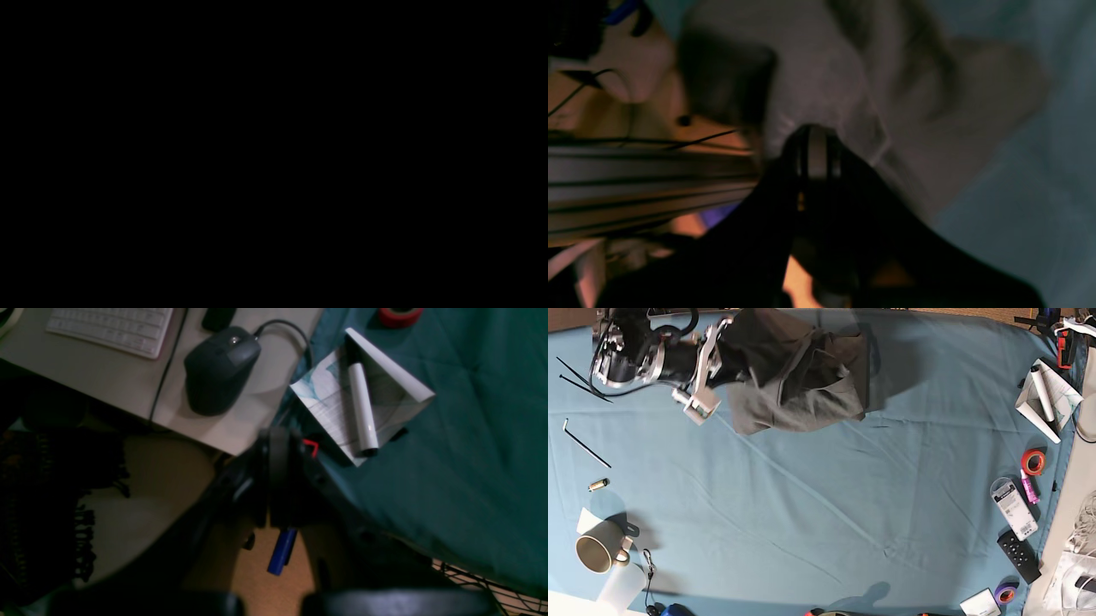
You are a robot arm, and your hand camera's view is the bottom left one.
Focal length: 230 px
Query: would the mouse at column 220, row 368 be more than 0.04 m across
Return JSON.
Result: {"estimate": true}
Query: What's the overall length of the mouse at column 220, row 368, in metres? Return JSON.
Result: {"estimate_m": 0.117}
